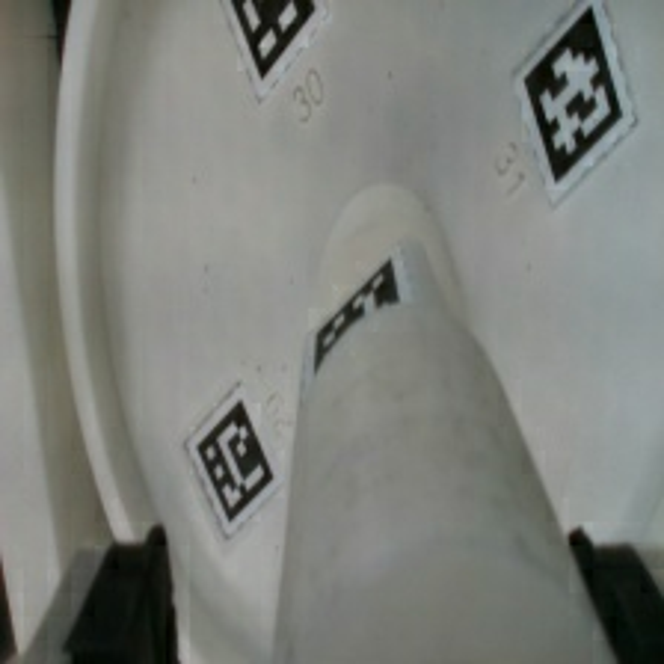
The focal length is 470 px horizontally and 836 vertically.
**If I'm looking through this camera, how far away is the spot at (232, 606)? Round it.**
~17 centimetres.

**distance from camera to the spot at (191, 558)? Round it.**
~17 centimetres.

**quick q: the spot at (410, 253) under 23 centimetres from the cam? Answer yes or no.**
Yes.

**Let me know the depth of the spot at (208, 327). Round it.**
~16 centimetres.

**Between the spot at (191, 558) and the spot at (146, 416), what's the distance? Round it.**
~3 centimetres.

**In three-dimensional space, how far apart are the spot at (208, 327) and the spot at (28, 576)? Round it.**
~7 centimetres.

**I'd like the distance from the camera to the spot at (197, 342). Round it.**
~16 centimetres.

**Tell me how far into the scene the spot at (28, 576) sits, measured from the camera. Round it.**
~15 centimetres.

